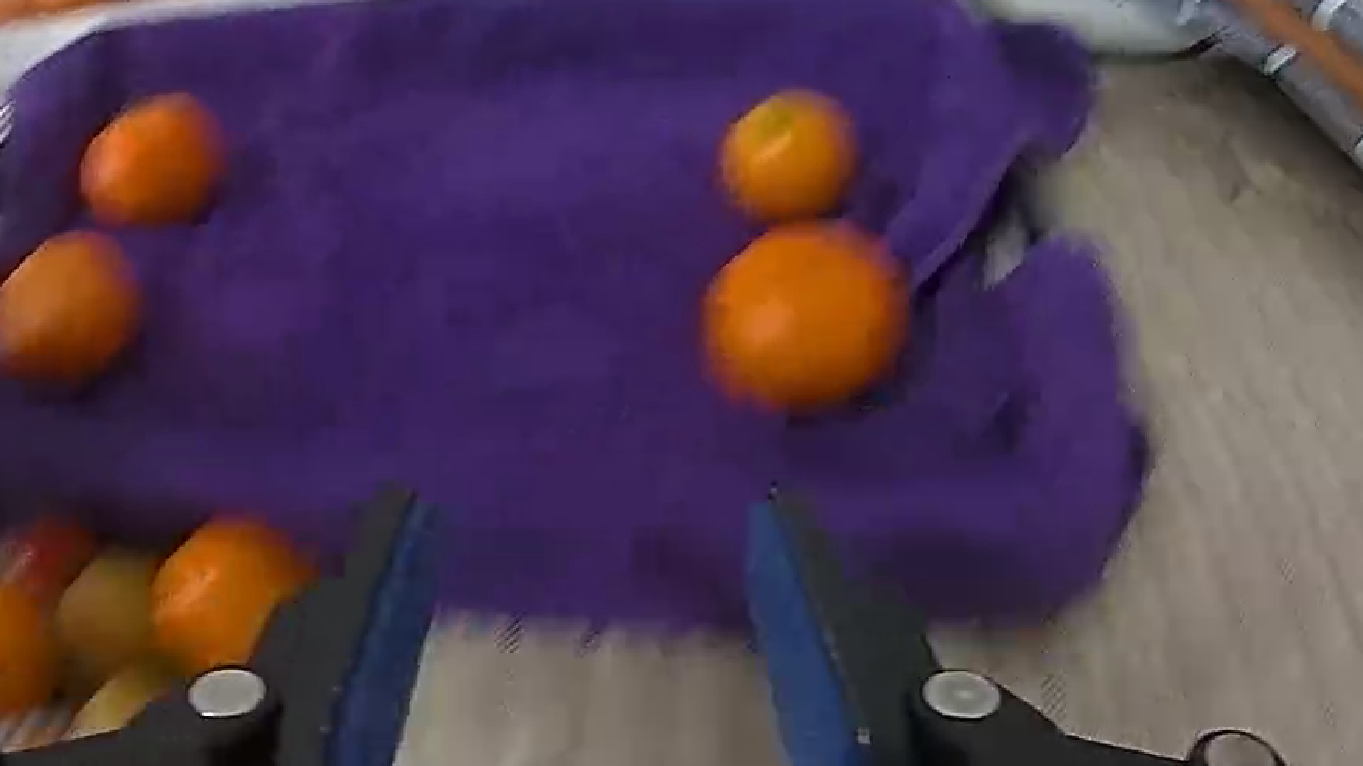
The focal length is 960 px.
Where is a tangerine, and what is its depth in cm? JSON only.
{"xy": [805, 314], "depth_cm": 19.1}
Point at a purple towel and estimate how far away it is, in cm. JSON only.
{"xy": [460, 244], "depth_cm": 26.2}
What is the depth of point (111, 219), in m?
0.296
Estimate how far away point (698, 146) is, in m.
0.285
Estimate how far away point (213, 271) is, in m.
0.271
